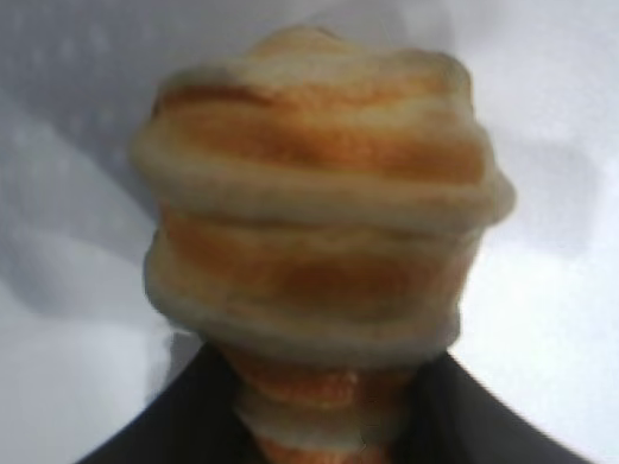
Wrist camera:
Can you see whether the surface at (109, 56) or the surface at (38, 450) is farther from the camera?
the surface at (38, 450)

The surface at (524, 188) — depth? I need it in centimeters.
14.5cm

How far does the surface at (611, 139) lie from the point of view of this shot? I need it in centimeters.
13.9cm

